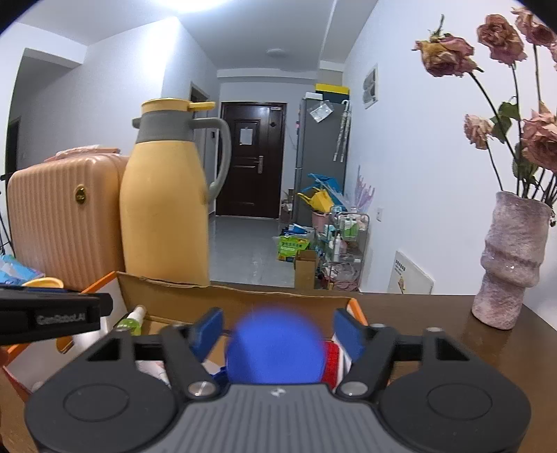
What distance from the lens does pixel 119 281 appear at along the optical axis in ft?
1.038

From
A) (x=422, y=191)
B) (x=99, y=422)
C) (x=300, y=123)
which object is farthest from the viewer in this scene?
(x=300, y=123)

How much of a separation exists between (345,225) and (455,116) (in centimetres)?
111.6

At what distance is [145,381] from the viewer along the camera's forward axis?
0.053 metres

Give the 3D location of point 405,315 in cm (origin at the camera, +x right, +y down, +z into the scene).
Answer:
(21.5, 10.9, 39.6)

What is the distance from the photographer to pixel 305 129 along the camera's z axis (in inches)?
102.69

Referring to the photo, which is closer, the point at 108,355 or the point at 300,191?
the point at 108,355

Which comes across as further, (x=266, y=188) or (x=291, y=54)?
(x=266, y=188)

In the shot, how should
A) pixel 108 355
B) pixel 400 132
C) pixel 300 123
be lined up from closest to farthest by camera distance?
1. pixel 108 355
2. pixel 400 132
3. pixel 300 123

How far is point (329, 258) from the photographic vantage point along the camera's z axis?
205.2cm

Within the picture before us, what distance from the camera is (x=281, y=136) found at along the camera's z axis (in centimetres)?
411.7

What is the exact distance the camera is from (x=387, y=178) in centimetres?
152.6

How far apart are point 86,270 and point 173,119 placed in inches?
10.68

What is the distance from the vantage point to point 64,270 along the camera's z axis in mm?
332

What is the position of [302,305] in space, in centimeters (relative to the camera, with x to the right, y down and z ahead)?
(2.8, 6.4, 30.9)

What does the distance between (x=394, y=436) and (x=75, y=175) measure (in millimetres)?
436

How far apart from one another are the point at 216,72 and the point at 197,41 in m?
1.146

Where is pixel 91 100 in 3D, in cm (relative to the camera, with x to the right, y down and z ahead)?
(-222.0, -178.3, 203.9)

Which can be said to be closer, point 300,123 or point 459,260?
point 459,260

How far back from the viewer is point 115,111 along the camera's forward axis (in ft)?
6.901

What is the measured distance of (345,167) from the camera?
2.710 metres

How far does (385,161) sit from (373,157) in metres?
0.247

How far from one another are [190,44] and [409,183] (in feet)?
10.198
